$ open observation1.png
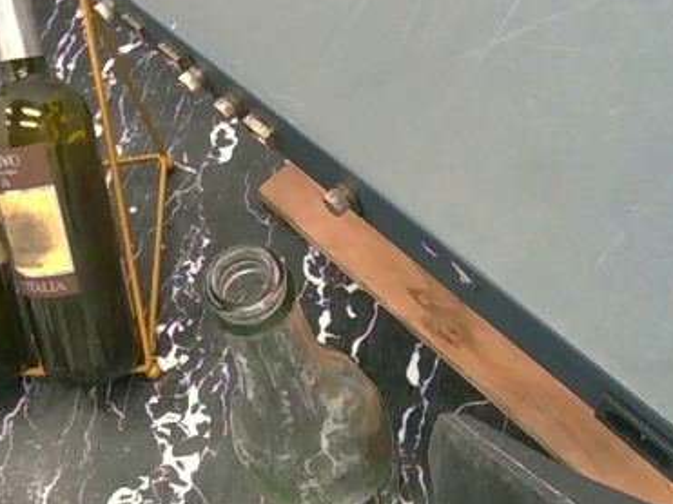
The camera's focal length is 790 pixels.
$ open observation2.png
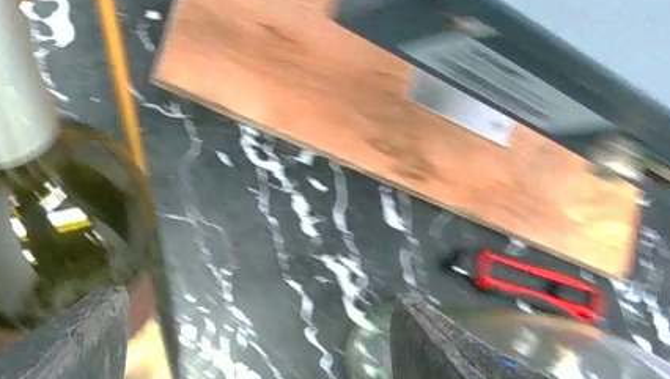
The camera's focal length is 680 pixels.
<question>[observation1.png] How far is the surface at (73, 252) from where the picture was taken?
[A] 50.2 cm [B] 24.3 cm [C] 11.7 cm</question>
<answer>A</answer>
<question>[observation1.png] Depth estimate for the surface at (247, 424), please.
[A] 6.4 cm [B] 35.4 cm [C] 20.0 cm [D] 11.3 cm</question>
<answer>B</answer>
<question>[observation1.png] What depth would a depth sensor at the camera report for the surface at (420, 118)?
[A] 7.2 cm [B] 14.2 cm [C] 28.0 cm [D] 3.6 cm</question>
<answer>C</answer>
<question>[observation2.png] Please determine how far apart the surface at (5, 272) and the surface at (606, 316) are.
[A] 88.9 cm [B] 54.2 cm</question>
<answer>B</answer>
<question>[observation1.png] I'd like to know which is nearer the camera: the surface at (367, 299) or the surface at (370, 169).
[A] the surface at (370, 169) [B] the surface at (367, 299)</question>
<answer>A</answer>
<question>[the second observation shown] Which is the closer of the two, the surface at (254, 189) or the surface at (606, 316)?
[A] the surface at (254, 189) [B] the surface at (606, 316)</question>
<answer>A</answer>
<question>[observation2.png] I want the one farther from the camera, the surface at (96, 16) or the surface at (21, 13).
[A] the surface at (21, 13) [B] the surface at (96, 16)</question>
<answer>B</answer>
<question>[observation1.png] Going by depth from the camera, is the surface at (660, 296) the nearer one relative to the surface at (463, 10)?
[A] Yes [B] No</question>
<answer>A</answer>
